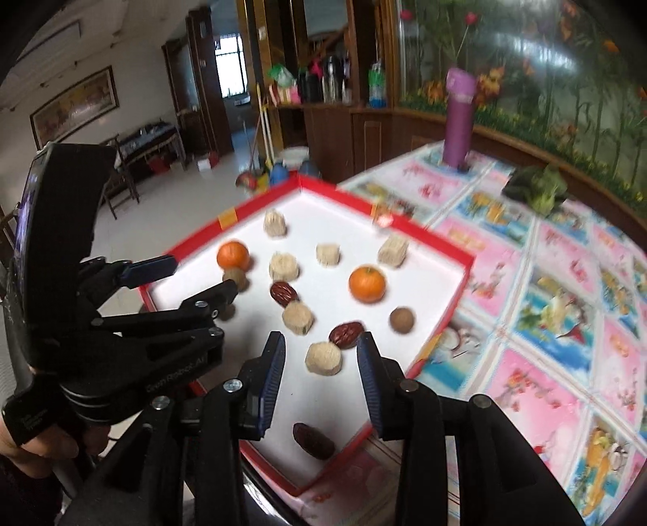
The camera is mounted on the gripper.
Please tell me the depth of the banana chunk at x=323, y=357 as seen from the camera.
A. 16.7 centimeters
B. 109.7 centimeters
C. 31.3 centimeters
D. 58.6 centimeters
A
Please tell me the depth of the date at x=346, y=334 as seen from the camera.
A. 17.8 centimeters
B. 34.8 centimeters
A
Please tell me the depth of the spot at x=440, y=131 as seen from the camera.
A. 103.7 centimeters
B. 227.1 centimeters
A
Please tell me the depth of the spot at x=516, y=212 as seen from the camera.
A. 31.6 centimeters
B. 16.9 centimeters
A
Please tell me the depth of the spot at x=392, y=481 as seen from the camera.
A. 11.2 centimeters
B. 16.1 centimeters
A
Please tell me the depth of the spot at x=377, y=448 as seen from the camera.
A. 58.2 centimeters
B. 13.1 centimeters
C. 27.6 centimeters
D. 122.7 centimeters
B
